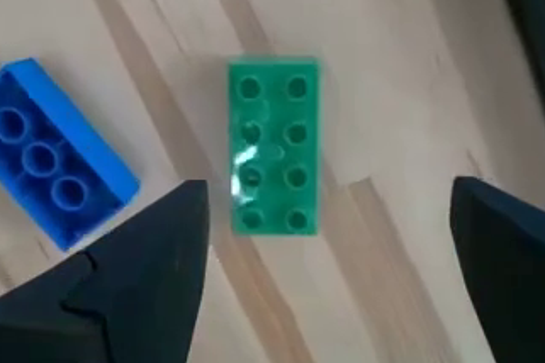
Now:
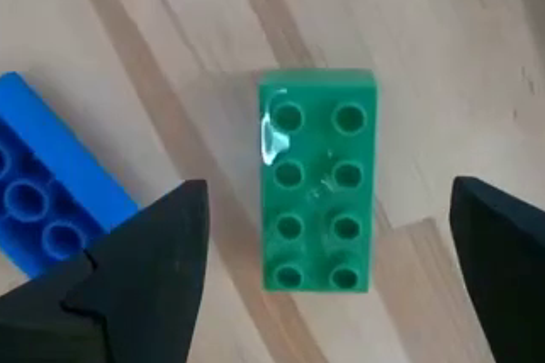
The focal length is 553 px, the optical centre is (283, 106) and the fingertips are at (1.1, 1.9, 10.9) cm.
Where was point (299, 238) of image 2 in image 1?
[260, 186]
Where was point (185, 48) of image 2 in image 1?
[169, 37]
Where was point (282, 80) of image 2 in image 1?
[245, 60]
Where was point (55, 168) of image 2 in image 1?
[64, 132]
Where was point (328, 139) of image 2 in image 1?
[281, 105]
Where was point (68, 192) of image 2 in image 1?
[75, 151]
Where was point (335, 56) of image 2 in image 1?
[287, 44]
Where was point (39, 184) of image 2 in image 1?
[51, 145]
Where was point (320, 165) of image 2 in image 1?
[275, 125]
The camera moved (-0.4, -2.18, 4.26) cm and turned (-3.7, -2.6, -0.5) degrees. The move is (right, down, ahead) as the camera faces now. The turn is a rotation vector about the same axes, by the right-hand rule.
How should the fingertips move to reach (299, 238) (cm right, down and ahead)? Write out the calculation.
In image 1: (260, 186)
Lens distortion: small
Corrected for the turn = (260, 186) rotated by (3.7, 2.6, 0.5) degrees = (285, 150)
Disparity in y = 150 − 238 = -88 px
Pixels from centre = 150 − 106 = 44 px
Depth = (focal length × move down − pixels from centre × move ahead) ÷ disparity = (553 × (-2.18) − 44 × 4.26) ÷ (-88) = (-1205.54 − 187.44) ÷ (-88) = -1392.98 ÷ (-88) = 15.8 cm
Right of the camera = (x − centre x) × depth ÷ focal length = (299 − 283) × 15.8 ÷ 553 = 0.5 cm
Down from the camera = (y − centre y) × depth ÷ focal length = (238 − 106) × 15.8 ÷ 553 = 3.8 cm
Offset = (right, down, depth) − fingertips = (0.5, 3.8, 15.8) − (1.1, 1.9, 10.9) = (-0.6, 1.9, 4.9) cm
Between the fingers? no
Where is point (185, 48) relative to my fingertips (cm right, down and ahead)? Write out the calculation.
In image 1: (169, 37)
Lens distortion: small
Corrected for the turn = (169, 37) rotated by (3.7, 2.6, 0.5) degrees = (195, 0)
Disparity in y = 0 − 48 = -48 px
Pixels from centre = 0 − 106 = -106 px
Depth = (focal length × move down − pixels from centre × move ahead) ÷ disparity = (553 × (-2.18) − (-106) × 4.26) ÷ (-48) = (-1205.54 − (-451.56)) ÷ (-48) = -753.98 ÷ (-48) = 15.7 cm
Right of the camera = (x − centre x) × depth ÷ focal length = (185 − 283) × 15.7 ÷ 553 = -2.8 cm
Down from the camera = (y − centre y) × depth ÷ focal length = (48 − 106) × 15.7 ÷ 553 = -1.6 cm
Offset = (right, down, depth) − fingertips = (-2.8, -1.6, 15.7) − (1.1, 1.9, 10.9) = (-3.9, -3.5, 4.8) cm
Between the fingers? no
